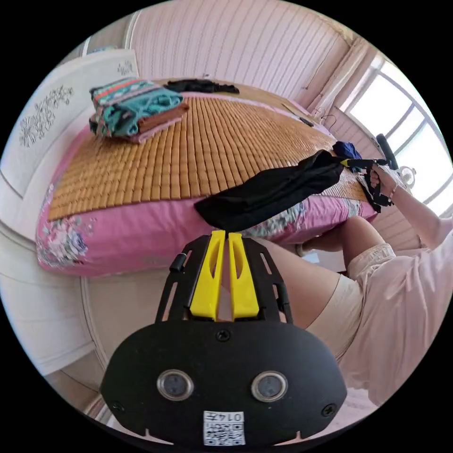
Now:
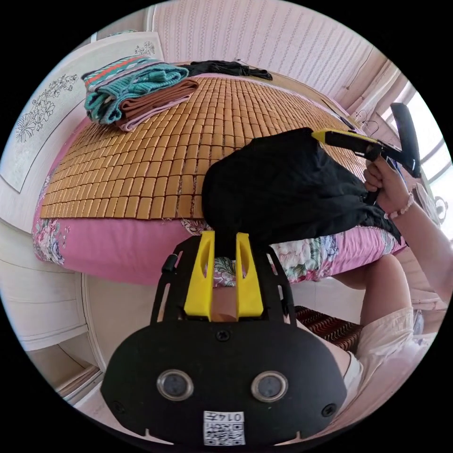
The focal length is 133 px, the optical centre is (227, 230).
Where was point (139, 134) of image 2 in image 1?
[152, 145]
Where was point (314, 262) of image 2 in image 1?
[291, 216]
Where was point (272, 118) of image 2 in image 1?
[245, 130]
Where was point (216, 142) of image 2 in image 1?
[213, 150]
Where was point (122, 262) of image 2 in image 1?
[163, 231]
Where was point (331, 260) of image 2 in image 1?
[302, 215]
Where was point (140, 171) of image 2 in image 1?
[165, 170]
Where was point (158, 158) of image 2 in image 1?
[176, 162]
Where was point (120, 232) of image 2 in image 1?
[158, 210]
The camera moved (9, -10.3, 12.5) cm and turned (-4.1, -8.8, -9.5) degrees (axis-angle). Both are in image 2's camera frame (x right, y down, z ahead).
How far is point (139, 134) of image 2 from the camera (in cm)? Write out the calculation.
Same point in image 1: (152, 145)
Lens distortion: too large to triangulate
Depth ≈ 26.6 cm
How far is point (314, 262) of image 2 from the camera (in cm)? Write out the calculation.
Same point in image 1: (291, 216)
Lens distortion: too large to triangulate
Depth ≈ 25.1 cm
